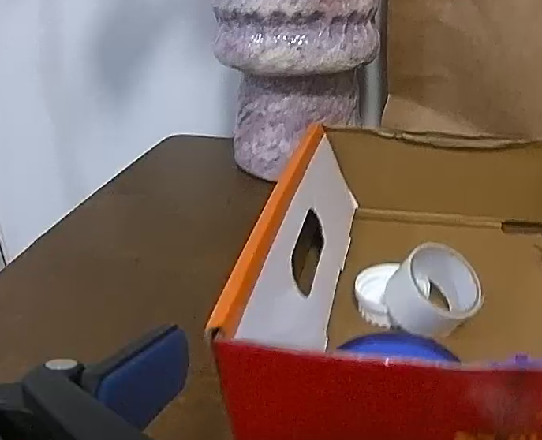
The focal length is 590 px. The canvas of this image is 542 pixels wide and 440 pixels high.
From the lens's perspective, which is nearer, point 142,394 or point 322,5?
point 142,394

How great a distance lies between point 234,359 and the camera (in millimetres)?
203

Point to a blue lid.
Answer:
[396,344]

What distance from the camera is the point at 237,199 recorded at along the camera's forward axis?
460 mm

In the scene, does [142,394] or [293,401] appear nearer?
[142,394]

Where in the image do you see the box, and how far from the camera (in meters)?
(537, 414), 0.187 meters

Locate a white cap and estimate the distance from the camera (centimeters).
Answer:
(374, 286), 31.6 centimeters

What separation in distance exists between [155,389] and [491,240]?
30.7 cm

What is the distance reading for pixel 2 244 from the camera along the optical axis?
2.717 ft

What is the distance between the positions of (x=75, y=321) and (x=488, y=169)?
28.4 centimetres

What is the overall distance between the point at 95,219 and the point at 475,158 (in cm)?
28.3

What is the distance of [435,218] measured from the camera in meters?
0.404

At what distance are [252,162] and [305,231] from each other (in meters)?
0.181

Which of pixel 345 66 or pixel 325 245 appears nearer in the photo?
pixel 325 245

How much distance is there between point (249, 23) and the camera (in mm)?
411

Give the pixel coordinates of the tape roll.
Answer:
(434, 288)

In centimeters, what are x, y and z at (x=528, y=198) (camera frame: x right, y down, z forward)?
(17.8, -1.4, 38.2)

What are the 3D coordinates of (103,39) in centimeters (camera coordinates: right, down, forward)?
(-18.9, -19.3, 60.8)

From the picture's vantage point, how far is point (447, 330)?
11.22 inches

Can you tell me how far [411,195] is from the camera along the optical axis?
0.402 meters

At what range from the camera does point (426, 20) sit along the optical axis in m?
0.435
